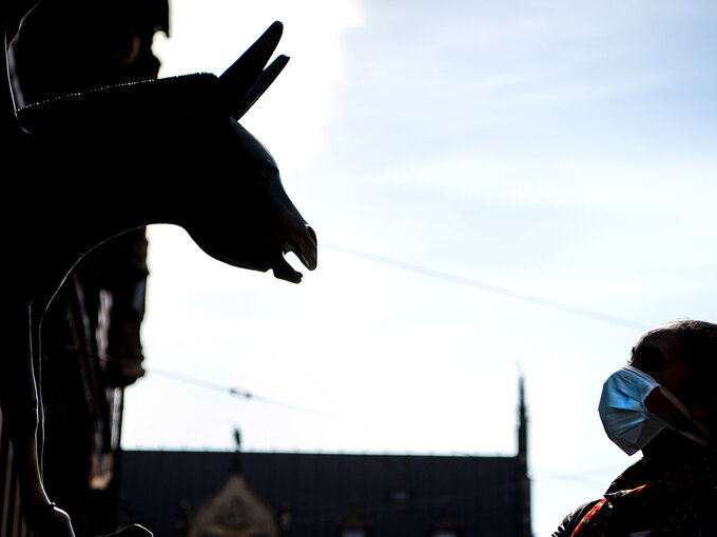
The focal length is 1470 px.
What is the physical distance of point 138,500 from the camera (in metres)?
59.7

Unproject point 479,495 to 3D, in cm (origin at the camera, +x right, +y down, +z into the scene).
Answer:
(505, 950, 6144)

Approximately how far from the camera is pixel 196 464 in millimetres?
60992

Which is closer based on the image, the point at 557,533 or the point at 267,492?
the point at 557,533

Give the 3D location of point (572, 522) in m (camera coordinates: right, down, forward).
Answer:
(0.51, 0.60, 3.47)

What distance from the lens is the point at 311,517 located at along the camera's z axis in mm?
59852

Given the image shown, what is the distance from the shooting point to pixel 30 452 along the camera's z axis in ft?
11.5

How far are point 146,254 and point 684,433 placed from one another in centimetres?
1908

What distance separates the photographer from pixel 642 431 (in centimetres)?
332

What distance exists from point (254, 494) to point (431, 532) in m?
7.43

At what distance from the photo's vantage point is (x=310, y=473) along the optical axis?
2393 inches

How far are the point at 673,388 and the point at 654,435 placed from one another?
12cm

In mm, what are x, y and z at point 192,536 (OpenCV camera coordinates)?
(-6550, 10598, 58485)

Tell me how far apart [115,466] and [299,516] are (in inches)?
1346

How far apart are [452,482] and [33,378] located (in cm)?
5875

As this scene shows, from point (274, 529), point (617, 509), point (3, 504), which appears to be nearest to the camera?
point (617, 509)

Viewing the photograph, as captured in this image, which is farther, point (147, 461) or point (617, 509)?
point (147, 461)

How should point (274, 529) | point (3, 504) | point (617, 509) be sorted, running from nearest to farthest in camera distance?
point (617, 509), point (3, 504), point (274, 529)

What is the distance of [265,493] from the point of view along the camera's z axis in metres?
60.2

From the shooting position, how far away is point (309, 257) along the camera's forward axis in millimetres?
3725

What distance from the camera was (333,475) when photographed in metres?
61.0

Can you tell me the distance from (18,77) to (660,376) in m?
9.17

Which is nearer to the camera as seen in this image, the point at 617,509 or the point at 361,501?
the point at 617,509
